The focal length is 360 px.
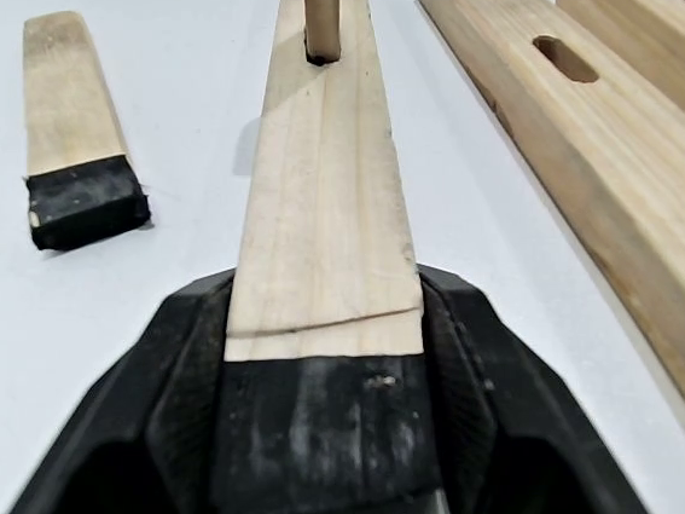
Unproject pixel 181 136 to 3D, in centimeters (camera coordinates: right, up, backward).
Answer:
(-5.7, 4.3, -13.3)

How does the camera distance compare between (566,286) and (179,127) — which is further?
(179,127)

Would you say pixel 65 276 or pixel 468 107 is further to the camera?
pixel 468 107

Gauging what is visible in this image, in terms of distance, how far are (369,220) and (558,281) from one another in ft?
0.19

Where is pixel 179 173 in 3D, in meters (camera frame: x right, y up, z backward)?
(-0.054, 0.027, -0.122)

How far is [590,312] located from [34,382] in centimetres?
13.5

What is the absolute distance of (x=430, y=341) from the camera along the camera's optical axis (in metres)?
0.07

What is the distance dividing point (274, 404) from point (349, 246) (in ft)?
0.12

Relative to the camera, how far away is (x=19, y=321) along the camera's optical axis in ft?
0.29

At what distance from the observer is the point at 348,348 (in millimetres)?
68

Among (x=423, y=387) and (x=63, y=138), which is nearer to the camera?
(x=423, y=387)

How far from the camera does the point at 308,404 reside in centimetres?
6.2

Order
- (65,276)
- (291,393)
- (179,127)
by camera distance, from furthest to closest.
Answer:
1. (179,127)
2. (65,276)
3. (291,393)

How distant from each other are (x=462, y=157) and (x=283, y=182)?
0.233 ft

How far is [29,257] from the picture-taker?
101mm

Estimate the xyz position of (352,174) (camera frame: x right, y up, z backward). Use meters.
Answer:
(0.003, 0.022, -0.098)

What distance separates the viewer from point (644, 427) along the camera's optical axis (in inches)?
3.10

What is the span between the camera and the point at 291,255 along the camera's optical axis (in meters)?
0.08

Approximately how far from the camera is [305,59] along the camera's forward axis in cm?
12.8

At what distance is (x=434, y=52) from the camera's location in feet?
0.59

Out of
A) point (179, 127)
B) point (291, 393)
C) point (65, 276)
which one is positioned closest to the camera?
point (291, 393)

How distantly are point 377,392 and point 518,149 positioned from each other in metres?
0.11

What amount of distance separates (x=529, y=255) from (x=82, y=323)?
0.396ft
